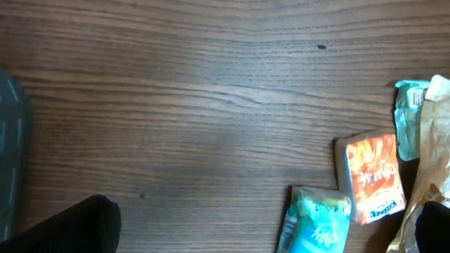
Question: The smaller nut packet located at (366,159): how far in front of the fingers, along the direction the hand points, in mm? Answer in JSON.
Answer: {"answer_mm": 157}

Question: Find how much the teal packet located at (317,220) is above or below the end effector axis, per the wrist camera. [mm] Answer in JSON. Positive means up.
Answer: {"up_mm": -128}

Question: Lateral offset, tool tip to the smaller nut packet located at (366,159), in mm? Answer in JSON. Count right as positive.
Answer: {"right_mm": 89}

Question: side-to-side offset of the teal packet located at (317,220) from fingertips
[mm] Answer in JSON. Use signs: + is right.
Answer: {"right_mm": 43}

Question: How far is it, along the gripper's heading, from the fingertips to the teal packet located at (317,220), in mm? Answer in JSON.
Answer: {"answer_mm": 119}

